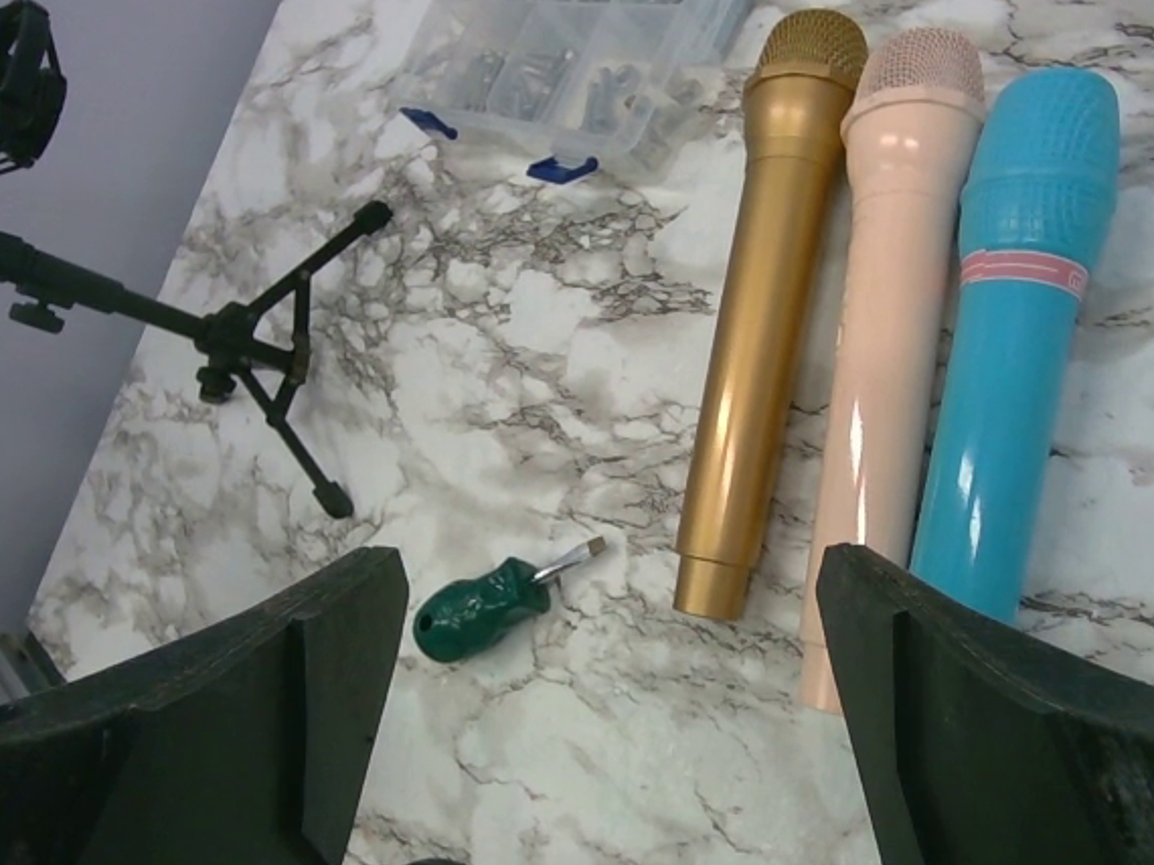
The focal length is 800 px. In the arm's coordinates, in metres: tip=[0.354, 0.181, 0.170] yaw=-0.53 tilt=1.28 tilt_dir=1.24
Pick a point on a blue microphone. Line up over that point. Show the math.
Blue microphone: pixel (1045, 171)
Spot straight below the gripper: (873, 646)
Error right in the image ≈ 0.082 m
Error up in the image ≈ 0.127 m
Image right, in the arm's axes = (cos(yaw), sin(yaw)) = (cos(-0.53), sin(-0.53)) = (0.863, -0.506)
Image up, in the arm's axes = (-sin(yaw), cos(yaw)) = (0.506, 0.863)
Move = error right × image right + error up × image up = 0.082 × (0.863, -0.506) + 0.127 × (0.506, 0.863) = (0.135, 0.068) m
Target = tip + move = (0.354, 0.181) + (0.135, 0.068) = (0.489, 0.249) m
Length of the move = √(0.135² + 0.068²) = 0.151 m
Lined up to begin with (within 0.02 m)? 0.151 ≥ 0.02, so no
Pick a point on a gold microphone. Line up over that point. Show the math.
Gold microphone: pixel (802, 86)
Spot straight below the gripper: (873, 646)
Error right in the image ≈ 0.012 m (measured parallel to the ground, though from here the point appears left of the landing spot)
Error up in the image ≈ 0.197 m
Image right, in the arm's axes = (cos(yaw), sin(yaw)) = (cos(-0.53), sin(-0.53)) = (0.863, -0.506)
Image up, in the arm's axes = (-sin(yaw), cos(yaw)) = (0.506, 0.863)
Move = error right × image right + error up × image up = 0.012 × (0.863, -0.506) + 0.197 × (0.506, 0.863) = (0.110, 0.164) m
Target = tip + move = (0.354, 0.181) + (0.110, 0.164) = (0.464, 0.345) m
Length of the move = √(0.110² + 0.164²) = 0.197 m
Lined up to begin with (within 0.02 m)? 0.197 ≥ 0.02, so no
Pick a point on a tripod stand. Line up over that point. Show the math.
Tripod stand: pixel (229, 345)
Spot straight below the gripper: (873, 646)
Error right in the image ≈ -0.333 m
Error up in the image ≈ 0.187 m
Image right, in the arm's axes = (cos(yaw), sin(yaw)) = (cos(-0.53), sin(-0.53)) = (0.863, -0.506)
Image up, in the arm's axes = (-sin(yaw), cos(yaw)) = (0.506, 0.863)
Move = error right × image right + error up × image up = -0.333 × (0.863, -0.506) + 0.187 × (0.506, 0.863) = (-0.193, 0.330) m
Target = tip + move = (0.354, 0.181) + (-0.193, 0.330) = (0.161, 0.511) m
Length of the move = √((-0.193)² + 0.330²) = 0.382 m
Lined up to begin with (within 0.02 m)? 0.382 ≥ 0.02, so no
